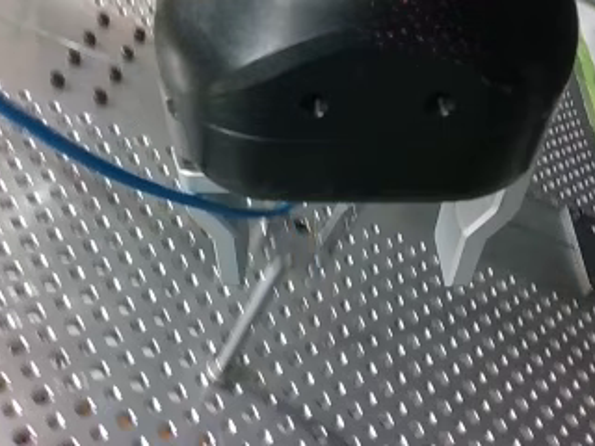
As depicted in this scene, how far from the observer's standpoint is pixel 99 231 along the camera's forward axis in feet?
1.111

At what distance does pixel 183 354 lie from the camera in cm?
30.9

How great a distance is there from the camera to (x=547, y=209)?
541mm

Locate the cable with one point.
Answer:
(88, 155)

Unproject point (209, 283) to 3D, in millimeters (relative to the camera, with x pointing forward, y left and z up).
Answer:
(343, 54, -37)

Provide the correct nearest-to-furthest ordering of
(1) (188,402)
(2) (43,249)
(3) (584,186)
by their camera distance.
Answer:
(1) (188,402) → (2) (43,249) → (3) (584,186)

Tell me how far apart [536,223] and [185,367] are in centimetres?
36.0

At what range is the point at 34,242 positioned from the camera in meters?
0.320

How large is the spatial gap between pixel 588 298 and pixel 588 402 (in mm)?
105

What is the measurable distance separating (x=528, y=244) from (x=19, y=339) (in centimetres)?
40.3

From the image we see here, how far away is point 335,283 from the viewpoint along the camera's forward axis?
38.2 centimetres

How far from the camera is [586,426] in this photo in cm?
38.4

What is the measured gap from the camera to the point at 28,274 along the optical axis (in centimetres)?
30.5

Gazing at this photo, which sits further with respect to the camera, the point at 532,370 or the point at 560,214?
the point at 560,214

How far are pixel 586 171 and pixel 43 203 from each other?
54.4 cm

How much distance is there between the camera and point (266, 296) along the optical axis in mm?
259

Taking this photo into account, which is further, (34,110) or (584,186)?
(584,186)

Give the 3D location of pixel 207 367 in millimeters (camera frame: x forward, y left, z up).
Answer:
(309, 49, -79)

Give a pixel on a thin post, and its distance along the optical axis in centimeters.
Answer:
(250, 311), 26.7 centimeters
